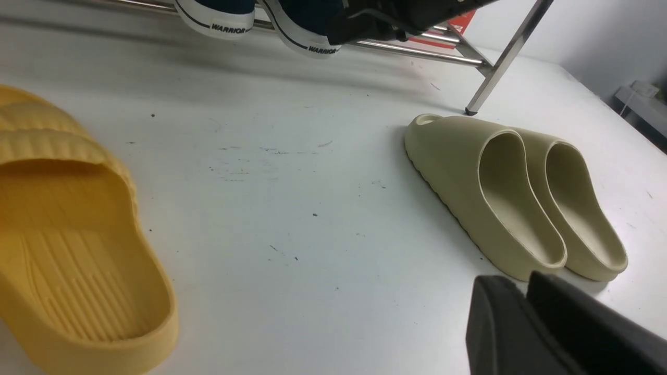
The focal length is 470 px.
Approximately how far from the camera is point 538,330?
3.62 inches

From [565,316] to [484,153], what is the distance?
18.10 inches

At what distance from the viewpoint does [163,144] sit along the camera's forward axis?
414mm

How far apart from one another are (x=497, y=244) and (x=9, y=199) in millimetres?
400

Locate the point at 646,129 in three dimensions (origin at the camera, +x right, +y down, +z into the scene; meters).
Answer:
(0.753, -0.155, 1.146)

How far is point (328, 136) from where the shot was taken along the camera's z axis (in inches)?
20.47

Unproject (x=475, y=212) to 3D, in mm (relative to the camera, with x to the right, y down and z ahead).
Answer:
(140, 19, 472)

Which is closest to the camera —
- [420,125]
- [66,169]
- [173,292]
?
[173,292]

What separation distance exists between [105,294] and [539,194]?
0.428 meters

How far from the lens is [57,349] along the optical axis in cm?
23.9

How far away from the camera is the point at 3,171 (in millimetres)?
314

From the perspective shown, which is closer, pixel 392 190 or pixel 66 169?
pixel 66 169

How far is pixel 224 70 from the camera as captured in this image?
0.537m

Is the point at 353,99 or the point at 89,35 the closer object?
the point at 89,35

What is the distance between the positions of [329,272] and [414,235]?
112mm

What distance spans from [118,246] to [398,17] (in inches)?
10.53

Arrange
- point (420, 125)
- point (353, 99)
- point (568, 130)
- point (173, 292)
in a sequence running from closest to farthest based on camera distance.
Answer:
point (173, 292)
point (420, 125)
point (353, 99)
point (568, 130)

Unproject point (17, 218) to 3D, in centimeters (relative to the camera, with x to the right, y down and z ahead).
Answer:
(-19.9, 1.6, 29.6)

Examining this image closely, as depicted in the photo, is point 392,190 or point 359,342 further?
point 392,190

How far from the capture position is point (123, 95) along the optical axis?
0.441 metres

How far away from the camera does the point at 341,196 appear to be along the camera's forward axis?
1.488 feet

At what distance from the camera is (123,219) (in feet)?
1.028

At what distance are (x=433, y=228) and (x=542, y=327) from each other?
14.98 inches
